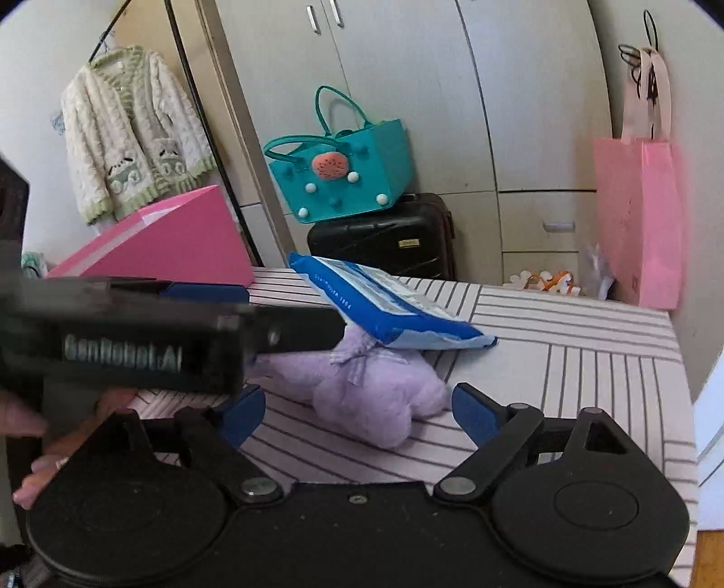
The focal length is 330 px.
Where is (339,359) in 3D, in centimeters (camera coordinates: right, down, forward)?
(-0.9, 2.2, 16.3)

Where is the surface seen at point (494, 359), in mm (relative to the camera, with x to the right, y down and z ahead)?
(79, 27, 183)

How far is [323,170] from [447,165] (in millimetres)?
349

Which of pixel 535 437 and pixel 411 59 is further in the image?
pixel 411 59

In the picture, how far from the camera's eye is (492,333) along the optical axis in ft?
0.659

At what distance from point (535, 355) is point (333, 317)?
121 mm

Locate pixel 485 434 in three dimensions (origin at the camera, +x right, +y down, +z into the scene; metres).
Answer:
(0.042, 0.040, 0.101)

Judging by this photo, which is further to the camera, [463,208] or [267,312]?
[463,208]

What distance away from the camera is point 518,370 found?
6.75 inches

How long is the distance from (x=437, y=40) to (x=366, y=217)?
1.714ft

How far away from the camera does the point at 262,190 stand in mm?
1255

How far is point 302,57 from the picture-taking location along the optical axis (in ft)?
2.501

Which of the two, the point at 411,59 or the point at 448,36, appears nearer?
the point at 448,36

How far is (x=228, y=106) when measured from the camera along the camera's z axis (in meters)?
1.048

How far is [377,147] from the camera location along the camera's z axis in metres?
0.694

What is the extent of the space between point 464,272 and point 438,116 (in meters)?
0.488

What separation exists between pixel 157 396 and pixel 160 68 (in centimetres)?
131.1

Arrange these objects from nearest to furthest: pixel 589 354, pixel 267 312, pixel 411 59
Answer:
pixel 267 312 < pixel 589 354 < pixel 411 59

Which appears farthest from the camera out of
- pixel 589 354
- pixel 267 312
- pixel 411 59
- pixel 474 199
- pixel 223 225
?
pixel 474 199

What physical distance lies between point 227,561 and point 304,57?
3.505 feet

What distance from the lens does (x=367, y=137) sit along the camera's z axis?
0.686 m

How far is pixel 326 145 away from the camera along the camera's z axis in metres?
0.723

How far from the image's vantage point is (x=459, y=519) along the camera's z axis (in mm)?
47
